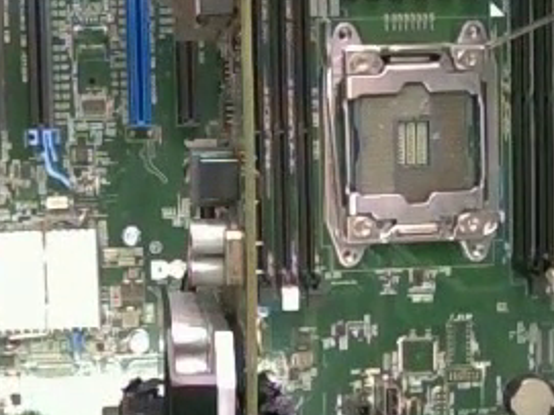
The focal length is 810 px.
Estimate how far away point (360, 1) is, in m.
0.341
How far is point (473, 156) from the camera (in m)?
0.344
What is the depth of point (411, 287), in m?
0.347
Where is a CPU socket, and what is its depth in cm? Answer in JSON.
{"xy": [409, 117], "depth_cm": 34.1}
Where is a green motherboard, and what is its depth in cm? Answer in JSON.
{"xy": [397, 346], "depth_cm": 34.8}
